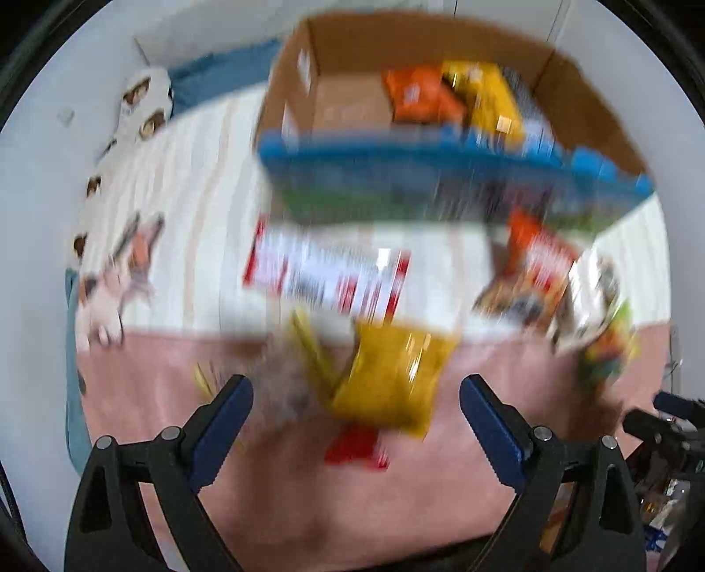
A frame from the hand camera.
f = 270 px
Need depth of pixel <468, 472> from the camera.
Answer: ~0.199 m
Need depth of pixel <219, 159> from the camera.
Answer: ~0.260 m
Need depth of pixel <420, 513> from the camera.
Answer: ~0.198 m
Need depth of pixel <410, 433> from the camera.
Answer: ~0.205 m
